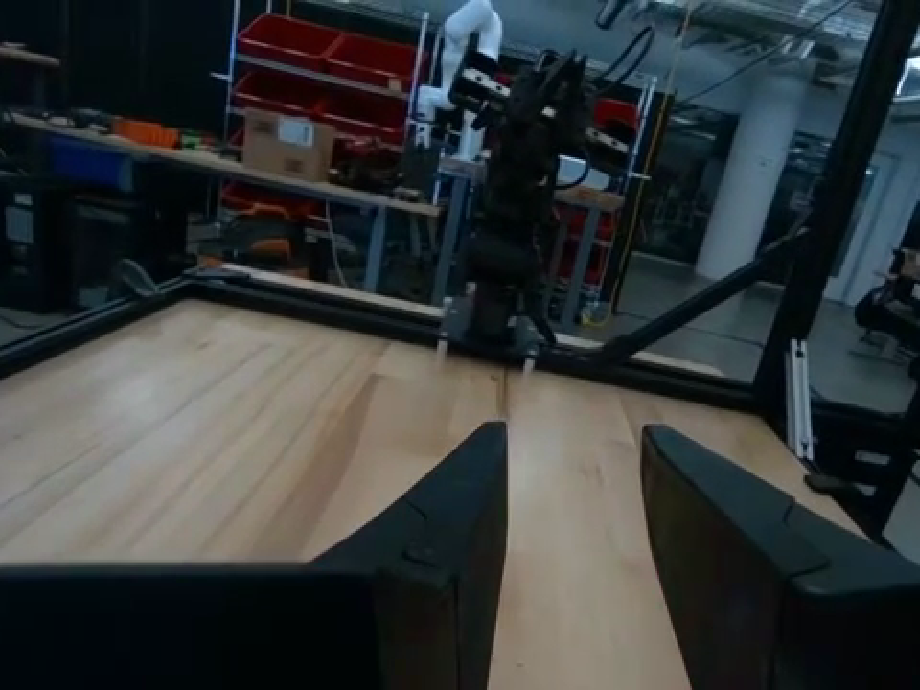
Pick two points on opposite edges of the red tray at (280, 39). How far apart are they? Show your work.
Actual size ≈ 52.8 cm
Edge pixels: (244, 30), (328, 50)
Size in the image = √((328 - 244)² + (50 - 30)²) = 86 px
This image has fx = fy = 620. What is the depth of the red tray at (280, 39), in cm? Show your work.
Distance = focal length × actual size / size in the image = 620 × 52.8 / 86 = 380.7 cm
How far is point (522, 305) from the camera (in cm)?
77.8
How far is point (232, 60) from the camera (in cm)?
381.8
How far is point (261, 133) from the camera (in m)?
2.64
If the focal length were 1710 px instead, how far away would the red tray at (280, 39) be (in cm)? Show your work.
Distance = focal length × actual size / size in the image = 1710 × 52.8 / 86 = 1049.9 cm
